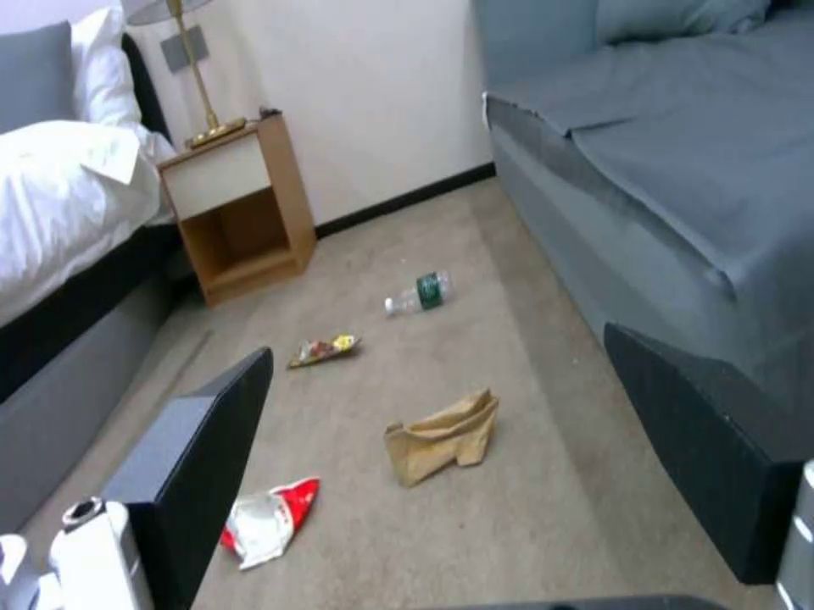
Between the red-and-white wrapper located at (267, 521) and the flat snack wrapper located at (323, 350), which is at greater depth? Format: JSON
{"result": "flat snack wrapper"}
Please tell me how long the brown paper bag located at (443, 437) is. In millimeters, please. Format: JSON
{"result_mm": 173}
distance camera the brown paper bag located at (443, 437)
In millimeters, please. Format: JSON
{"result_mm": 662}
